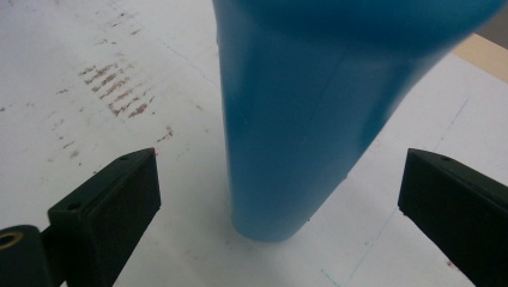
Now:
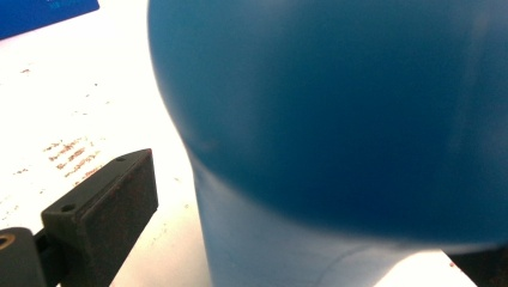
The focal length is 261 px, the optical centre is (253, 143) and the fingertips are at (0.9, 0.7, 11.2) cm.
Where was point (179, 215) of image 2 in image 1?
[199, 139]
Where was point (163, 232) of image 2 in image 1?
[186, 150]
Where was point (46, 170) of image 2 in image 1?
[83, 92]
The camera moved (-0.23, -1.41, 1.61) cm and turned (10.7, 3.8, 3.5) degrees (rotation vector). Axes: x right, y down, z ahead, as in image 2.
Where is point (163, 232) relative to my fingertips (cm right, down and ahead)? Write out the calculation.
Same point in image 1: (186, 150)
Lens distortion: small
Corrected for the turn = (186, 150) rotated by (-10.7, -3.8, -3.5) degrees = (167, 205)
Shift in y = 205 − 232 = -27 px
Pixels from centre = 205 − 143 = 62 px
Depth = (focal length × move down − pixels from centre × move ahead) ÷ shift = (261 × (-1.41) − 62 × 1.61) ÷ (-27) = (-368.01 − 99.82) ÷ (-27) = -467.83 ÷ (-27) = 17.3 cm
Right of the camera = (x − centre x) × depth ÷ focal length = (163 − 253) × 17.3 ÷ 261 = -6.0 cm
Down from the camera = (y − centre y) × depth ÷ focal length = (232 − 143) × 17.3 ÷ 261 = 5.9 cm
Offset = (right, down, depth) − fingertips = (-6.0, 5.9, 17.3) − (0.9, 0.7, 11.2) = (-6.9, 5.2, 6.1) cm
Would the fingertips close on that exact spot? no
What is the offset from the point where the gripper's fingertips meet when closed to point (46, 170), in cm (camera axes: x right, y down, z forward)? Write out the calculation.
Same point in image 1: (83, 92)
Lens distortion: small
Corrected for the turn = (83, 92) rotated by (-10.7, -3.8, -3.5) degrees = (59, 151)
Shift in y = 151 − 170 = -19 px
Pixels from centre = 151 − 143 = 8 px
Depth = (focal length × move down − pixels from centre × move ahead) ÷ shift = (261 × (-1.41) − 8 × 1.61) ÷ (-19) = (-368.01 − 12.88) ÷ (-19) = -380.89 ÷ (-19) = 20.0 cm
Right of the camera ≈ -16.1 cm
Down from the camera ≈ 2.1 cm
Offset = (right, down, depth) − fingertips = (-16.1, 2.1, 20.0) − (0.9, 0.7, 11.2) = (-17.0, 1.4, 8.8) cm
Would the fingertips close on that exact spot? no
